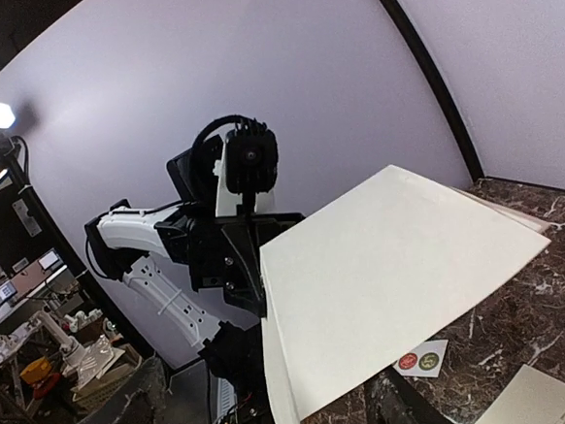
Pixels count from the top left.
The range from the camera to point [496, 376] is 33.9 cm.
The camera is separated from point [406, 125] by 78.7 cm.
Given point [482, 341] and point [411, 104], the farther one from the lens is point [411, 104].
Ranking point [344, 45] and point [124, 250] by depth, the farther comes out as point [344, 45].
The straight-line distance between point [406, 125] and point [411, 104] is 5.9 cm.
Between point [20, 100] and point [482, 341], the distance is 105.3 cm.
